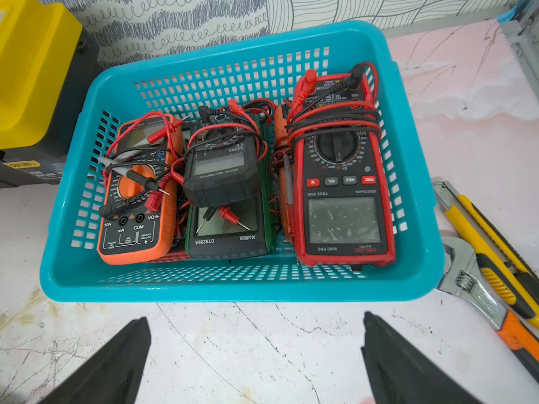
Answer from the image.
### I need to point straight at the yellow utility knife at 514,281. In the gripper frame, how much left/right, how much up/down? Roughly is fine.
Right 256 mm, then down 78 mm.

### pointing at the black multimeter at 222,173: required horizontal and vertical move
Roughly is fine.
Left 27 mm, then up 21 mm.

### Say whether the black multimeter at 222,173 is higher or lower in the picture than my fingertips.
Higher.

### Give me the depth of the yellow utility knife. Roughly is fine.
Approximately 223 mm.

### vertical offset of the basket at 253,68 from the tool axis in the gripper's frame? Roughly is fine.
Up 97 mm.

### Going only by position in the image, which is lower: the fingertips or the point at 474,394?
The point at 474,394.

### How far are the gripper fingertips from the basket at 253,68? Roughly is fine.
Approximately 277 mm.

